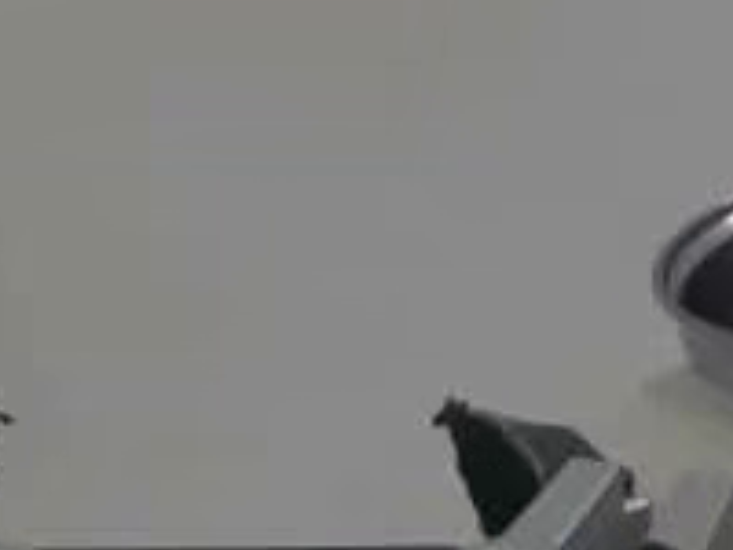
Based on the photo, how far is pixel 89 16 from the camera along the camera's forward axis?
1.949 ft

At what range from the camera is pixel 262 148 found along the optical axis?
2.057 ft

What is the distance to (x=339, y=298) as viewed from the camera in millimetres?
655

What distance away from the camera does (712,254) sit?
43.2 cm

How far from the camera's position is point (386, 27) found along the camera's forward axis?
622 mm

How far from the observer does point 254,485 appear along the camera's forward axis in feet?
2.214

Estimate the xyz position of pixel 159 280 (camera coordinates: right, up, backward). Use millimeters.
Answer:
(-111, -3, -636)

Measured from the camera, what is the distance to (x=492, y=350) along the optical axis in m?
0.677

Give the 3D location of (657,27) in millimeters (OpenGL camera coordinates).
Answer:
(147, 129, -646)

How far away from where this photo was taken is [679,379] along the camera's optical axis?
1.232ft

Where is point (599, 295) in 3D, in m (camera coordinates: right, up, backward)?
(0.120, -0.009, -0.679)

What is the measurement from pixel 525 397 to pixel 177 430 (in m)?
0.190

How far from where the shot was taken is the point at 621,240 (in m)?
0.674
